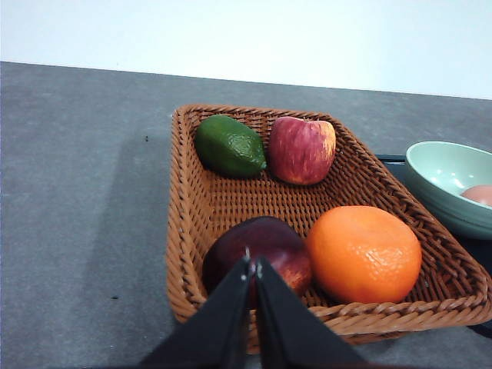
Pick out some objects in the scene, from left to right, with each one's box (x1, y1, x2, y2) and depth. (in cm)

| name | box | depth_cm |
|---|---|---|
| brown wicker basket | [166, 105, 492, 344] | 22.6 |
| green avocado | [194, 115, 267, 178] | 34.7 |
| dark red apple | [202, 216, 312, 308] | 21.2 |
| red apple | [268, 117, 336, 185] | 34.0 |
| orange fruit | [306, 206, 422, 303] | 21.8 |
| light green bowl | [405, 141, 492, 240] | 41.2 |

